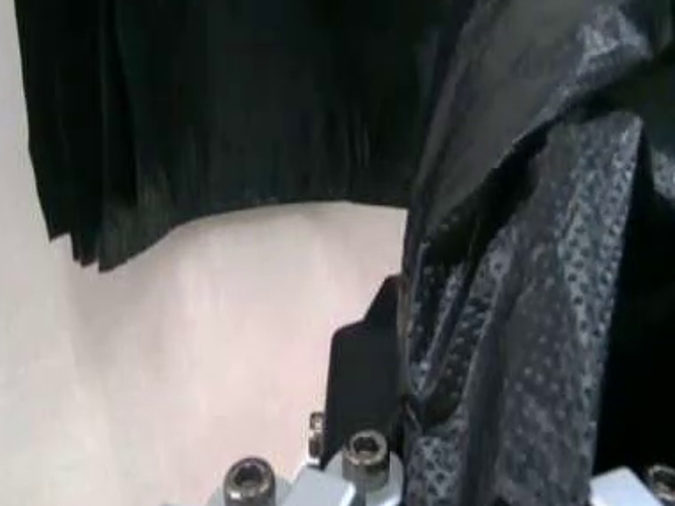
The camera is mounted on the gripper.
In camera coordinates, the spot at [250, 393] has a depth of 42.5 cm.
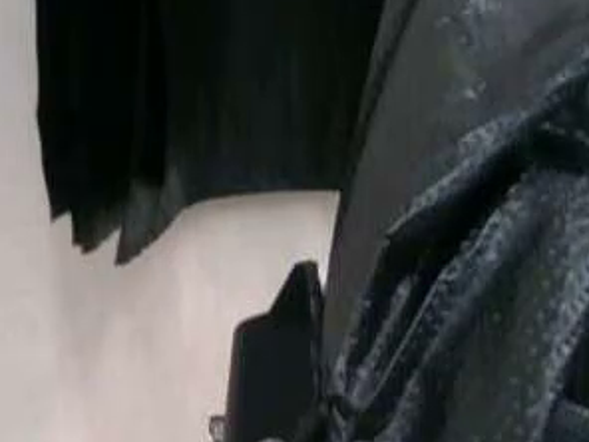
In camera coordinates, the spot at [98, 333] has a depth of 36.1 cm.
